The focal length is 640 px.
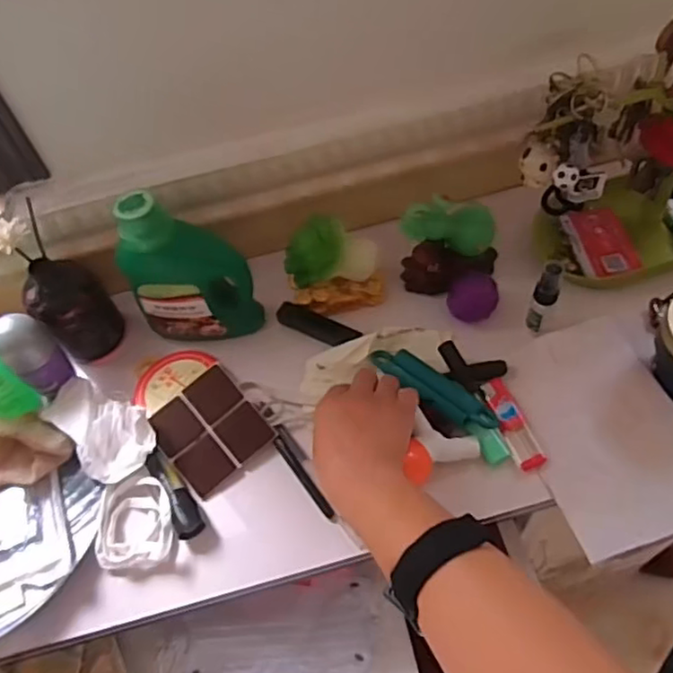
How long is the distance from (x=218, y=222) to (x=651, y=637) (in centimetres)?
122.9

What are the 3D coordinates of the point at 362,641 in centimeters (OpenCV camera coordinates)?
(2.3, 27.9, 58.1)

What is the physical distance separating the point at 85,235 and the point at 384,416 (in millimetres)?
339

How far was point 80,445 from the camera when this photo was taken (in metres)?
0.543

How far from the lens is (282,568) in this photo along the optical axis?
51.7 centimetres

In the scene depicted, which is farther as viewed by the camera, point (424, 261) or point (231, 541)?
point (424, 261)

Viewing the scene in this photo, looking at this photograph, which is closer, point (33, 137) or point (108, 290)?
point (33, 137)

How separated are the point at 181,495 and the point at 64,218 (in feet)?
0.893

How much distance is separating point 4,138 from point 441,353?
0.417 m

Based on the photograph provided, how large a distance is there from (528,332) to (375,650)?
322 mm

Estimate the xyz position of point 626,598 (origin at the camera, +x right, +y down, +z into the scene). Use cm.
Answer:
(60.1, 54.1, 131.4)

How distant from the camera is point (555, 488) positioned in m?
0.519

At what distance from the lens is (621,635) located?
1304 millimetres

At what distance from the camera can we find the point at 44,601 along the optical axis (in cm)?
49.7

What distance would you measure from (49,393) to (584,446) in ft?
1.568

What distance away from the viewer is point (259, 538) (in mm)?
528

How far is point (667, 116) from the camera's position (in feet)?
1.668

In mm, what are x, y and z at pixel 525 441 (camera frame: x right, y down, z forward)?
(160, 88, 536)

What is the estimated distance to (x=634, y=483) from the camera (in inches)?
20.26

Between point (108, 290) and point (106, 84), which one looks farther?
point (108, 290)

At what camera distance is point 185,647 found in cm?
59.1
